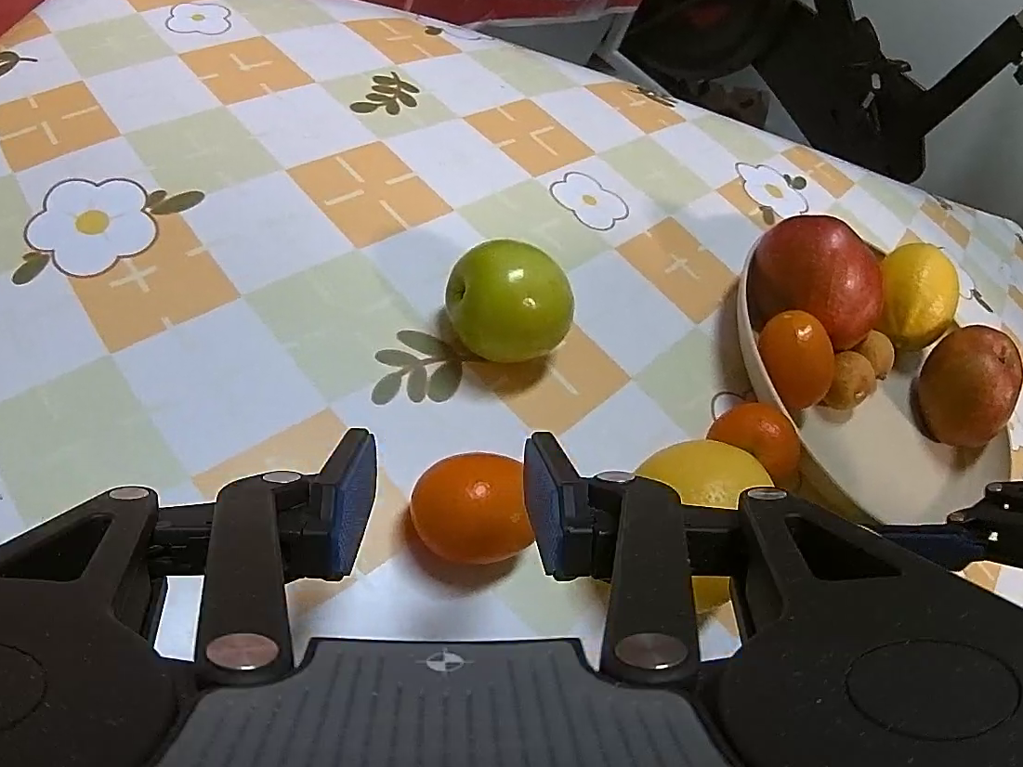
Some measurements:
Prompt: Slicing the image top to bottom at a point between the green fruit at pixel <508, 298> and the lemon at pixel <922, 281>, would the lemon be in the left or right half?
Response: right

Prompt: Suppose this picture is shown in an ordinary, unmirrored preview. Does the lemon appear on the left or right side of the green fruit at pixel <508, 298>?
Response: right

